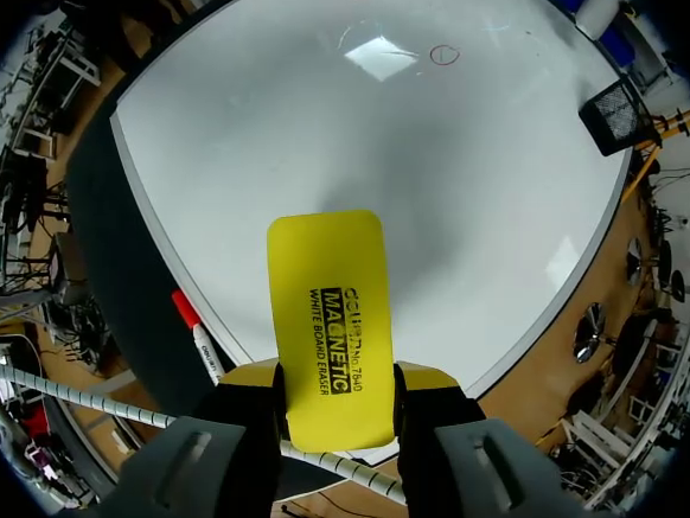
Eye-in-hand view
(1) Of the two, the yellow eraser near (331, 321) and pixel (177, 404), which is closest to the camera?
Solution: The yellow eraser near (331, 321)
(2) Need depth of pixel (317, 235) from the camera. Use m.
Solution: 0.099 meters
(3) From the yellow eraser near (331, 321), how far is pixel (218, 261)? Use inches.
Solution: 5.7 inches
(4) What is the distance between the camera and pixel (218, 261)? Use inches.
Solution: 7.6 inches
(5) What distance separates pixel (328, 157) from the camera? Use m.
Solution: 0.189 meters
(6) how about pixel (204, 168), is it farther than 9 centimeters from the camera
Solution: Yes
